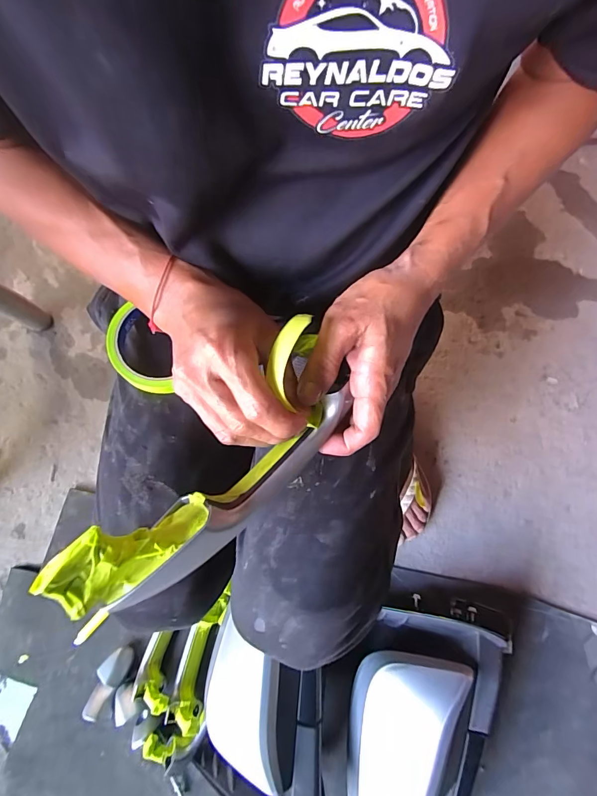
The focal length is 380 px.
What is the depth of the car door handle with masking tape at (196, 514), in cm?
24.2
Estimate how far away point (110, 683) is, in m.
0.566
